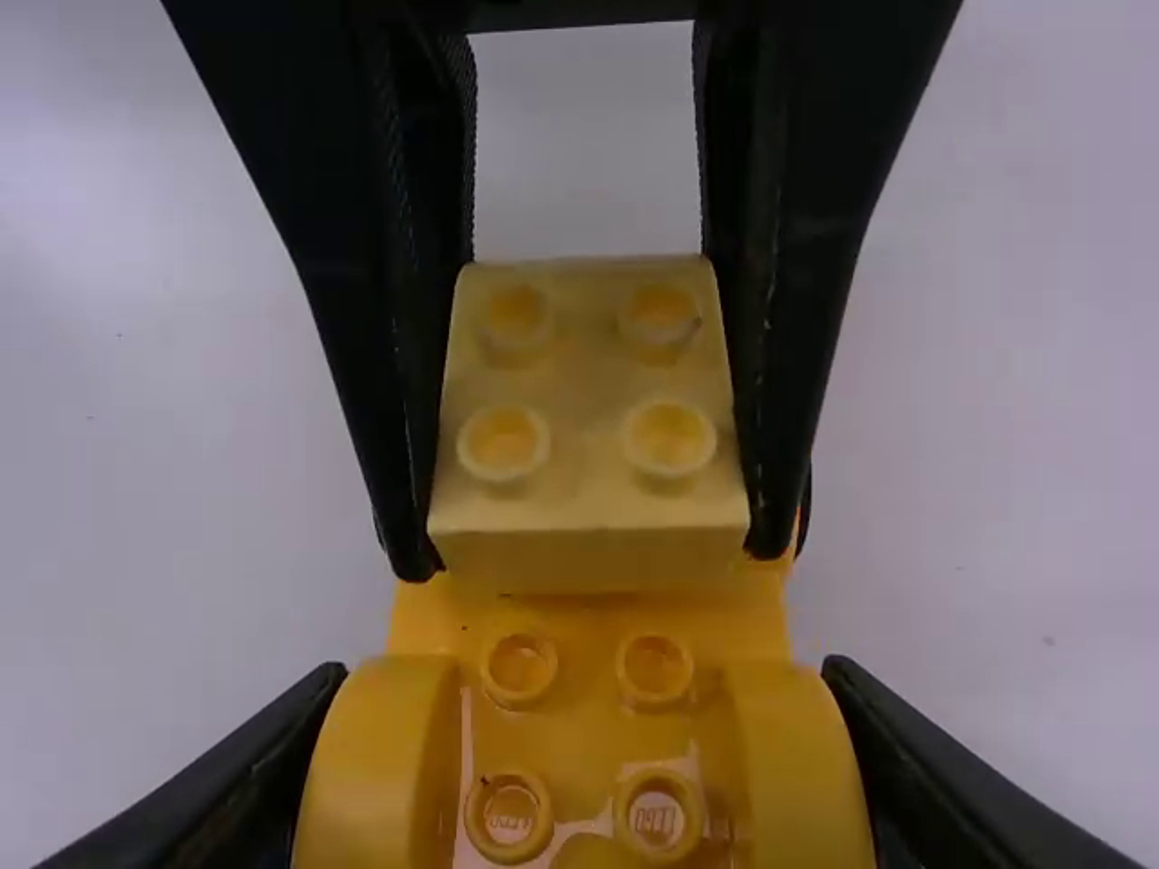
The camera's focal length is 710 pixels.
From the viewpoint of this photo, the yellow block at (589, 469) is 7.9 centimeters away.
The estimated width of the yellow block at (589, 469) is 3.3 centimeters.
